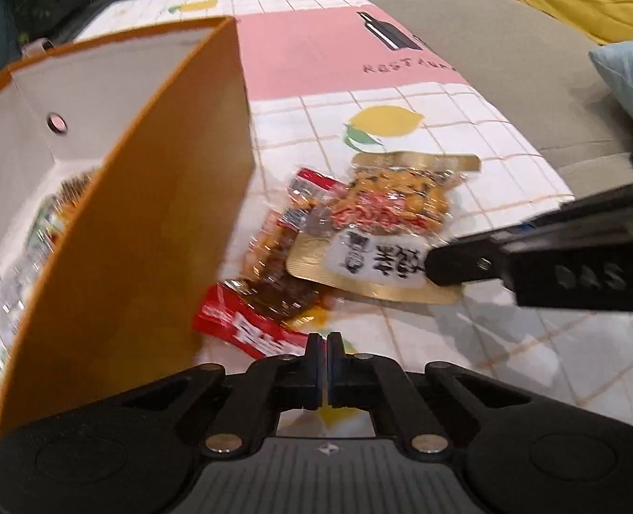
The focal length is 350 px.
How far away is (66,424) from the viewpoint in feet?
0.18

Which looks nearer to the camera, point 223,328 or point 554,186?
point 223,328

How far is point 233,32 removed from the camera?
0.521 feet

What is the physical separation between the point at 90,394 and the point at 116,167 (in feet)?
0.23

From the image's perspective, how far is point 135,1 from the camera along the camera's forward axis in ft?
2.03

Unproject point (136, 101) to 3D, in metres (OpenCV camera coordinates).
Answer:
(-0.128, -0.110, 0.208)

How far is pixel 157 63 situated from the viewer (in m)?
0.18

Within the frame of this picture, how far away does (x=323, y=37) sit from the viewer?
392mm

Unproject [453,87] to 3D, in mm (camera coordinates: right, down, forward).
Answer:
(144, -181, 323)

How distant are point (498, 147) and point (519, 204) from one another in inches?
2.63

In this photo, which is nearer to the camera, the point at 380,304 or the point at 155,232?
the point at 155,232

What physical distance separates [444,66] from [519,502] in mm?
423

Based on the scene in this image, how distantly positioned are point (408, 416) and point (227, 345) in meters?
0.13

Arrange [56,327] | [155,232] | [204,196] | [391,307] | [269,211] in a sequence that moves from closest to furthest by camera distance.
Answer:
[56,327] → [155,232] → [204,196] → [391,307] → [269,211]

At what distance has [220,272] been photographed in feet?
0.67

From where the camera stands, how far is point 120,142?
3.66 inches

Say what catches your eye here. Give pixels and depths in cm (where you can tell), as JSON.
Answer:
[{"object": "grey sofa", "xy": [491, 38], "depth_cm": 43.7}, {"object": "table", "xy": [467, 358]}, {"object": "flat red snack packet", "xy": [251, 334], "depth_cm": 17.2}, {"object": "white label", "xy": [377, 256]}]

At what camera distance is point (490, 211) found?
9.09 inches
